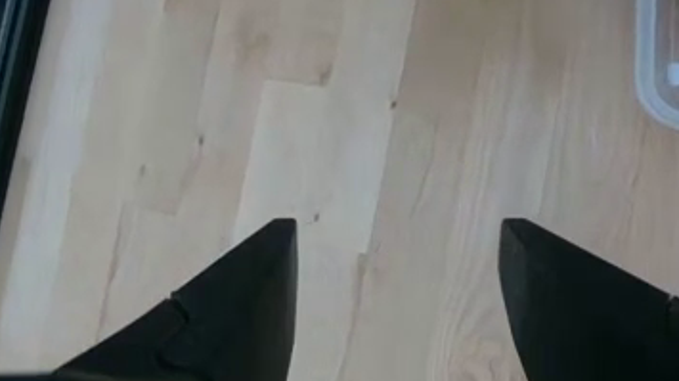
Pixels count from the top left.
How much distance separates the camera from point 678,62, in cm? 32.3 cm
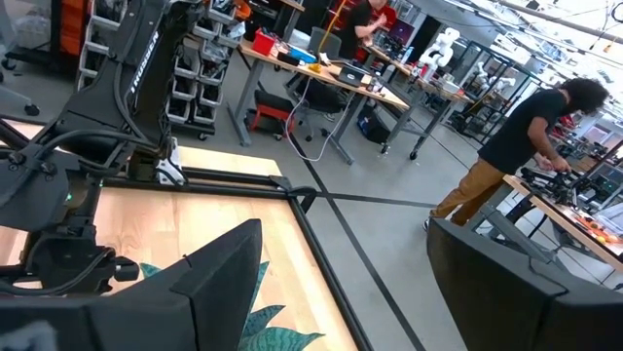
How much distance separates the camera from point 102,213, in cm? 59.1 cm
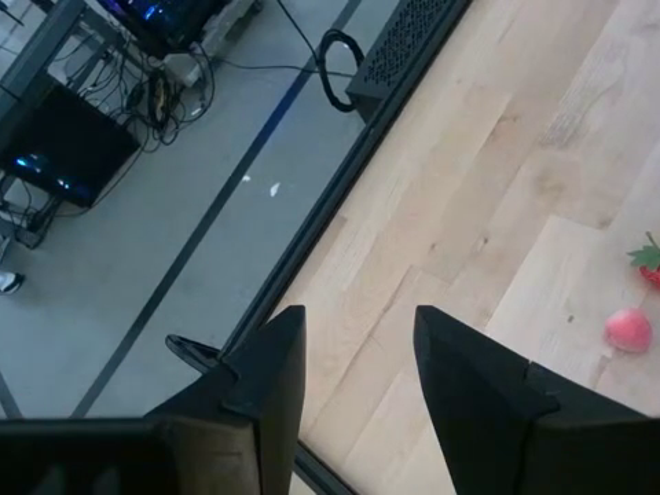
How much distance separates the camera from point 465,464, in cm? 7.9 cm
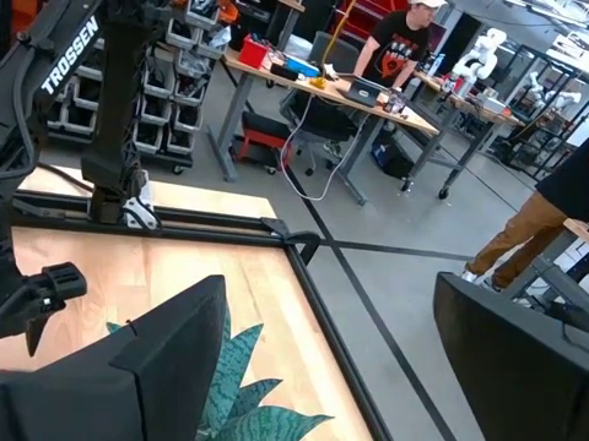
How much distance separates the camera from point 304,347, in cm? 67.9 cm
